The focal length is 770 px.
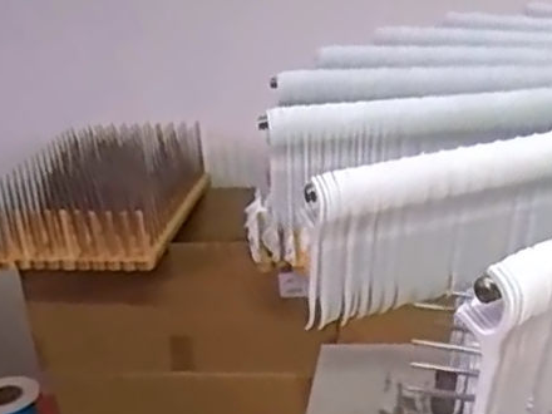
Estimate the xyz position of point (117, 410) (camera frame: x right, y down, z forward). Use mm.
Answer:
(-349, 449, 1701)

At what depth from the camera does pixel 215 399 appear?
5.356ft

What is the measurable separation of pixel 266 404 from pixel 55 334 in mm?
459

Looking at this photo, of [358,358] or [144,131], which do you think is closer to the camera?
[358,358]

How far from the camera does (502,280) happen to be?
0.21 metres

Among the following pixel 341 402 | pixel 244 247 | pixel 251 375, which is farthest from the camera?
pixel 251 375

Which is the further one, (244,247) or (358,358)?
(244,247)

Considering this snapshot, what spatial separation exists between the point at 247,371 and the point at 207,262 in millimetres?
283

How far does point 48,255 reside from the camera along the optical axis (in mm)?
1470

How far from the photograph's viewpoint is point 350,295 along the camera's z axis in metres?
0.34

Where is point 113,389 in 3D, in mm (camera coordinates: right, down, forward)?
(-350, 394, 1669)

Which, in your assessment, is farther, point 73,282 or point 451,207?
point 73,282

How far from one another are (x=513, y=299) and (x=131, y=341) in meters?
1.42

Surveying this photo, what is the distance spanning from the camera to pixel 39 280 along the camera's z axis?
148.8cm

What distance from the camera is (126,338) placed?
5.125 ft

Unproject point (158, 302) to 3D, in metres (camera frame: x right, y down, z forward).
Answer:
(-0.227, 0.186, 1.500)

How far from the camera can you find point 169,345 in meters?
1.55

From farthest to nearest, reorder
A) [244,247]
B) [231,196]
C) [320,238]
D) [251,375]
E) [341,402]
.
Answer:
[231,196], [251,375], [244,247], [341,402], [320,238]

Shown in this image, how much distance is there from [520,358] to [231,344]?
1338 mm

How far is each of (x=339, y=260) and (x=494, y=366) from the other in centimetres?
11.1

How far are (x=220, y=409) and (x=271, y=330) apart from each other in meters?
0.26

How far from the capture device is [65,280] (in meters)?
1.47

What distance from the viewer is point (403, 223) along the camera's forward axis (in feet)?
1.05
